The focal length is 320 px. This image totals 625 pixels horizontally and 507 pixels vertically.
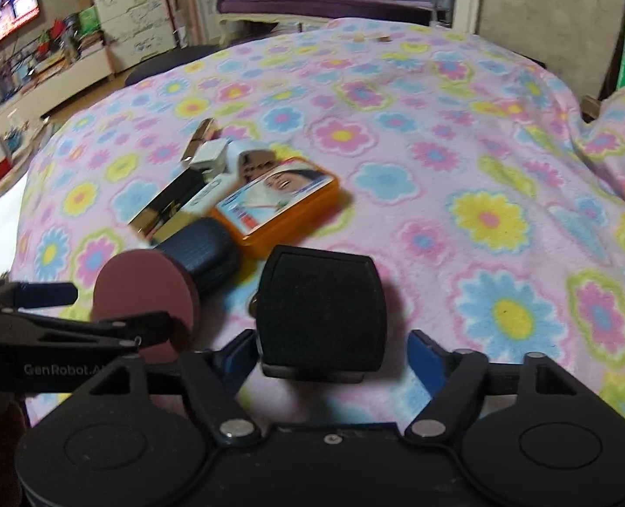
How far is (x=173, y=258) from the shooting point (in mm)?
183

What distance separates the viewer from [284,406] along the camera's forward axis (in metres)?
0.158

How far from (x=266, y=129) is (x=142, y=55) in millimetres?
2627

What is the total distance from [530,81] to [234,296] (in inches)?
20.90

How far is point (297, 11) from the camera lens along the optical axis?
1333 millimetres

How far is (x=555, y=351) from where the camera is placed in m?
0.145

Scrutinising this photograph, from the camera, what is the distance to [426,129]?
299mm

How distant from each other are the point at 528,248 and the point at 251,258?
19.4 centimetres

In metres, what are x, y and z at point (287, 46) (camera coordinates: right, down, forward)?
(-0.062, -0.450, 0.605)

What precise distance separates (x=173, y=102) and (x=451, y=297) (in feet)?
1.567

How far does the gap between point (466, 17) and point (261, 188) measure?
0.743 metres

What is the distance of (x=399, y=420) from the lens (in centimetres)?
14.4

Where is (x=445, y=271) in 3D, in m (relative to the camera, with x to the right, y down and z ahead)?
(0.083, 0.011, 0.193)

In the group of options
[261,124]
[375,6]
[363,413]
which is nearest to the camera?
[363,413]

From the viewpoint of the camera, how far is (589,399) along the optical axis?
0.049 m

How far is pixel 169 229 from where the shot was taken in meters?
0.233

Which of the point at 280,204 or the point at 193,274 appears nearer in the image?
the point at 193,274

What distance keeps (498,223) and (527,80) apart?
373 mm

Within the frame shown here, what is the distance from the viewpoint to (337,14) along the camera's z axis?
46.86 inches

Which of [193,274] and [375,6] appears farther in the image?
[375,6]

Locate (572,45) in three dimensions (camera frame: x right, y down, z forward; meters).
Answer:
(0.534, -0.444, 0.408)

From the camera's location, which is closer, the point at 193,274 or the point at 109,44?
the point at 193,274

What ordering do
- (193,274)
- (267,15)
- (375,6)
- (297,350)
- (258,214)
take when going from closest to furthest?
(297,350)
(193,274)
(258,214)
(375,6)
(267,15)
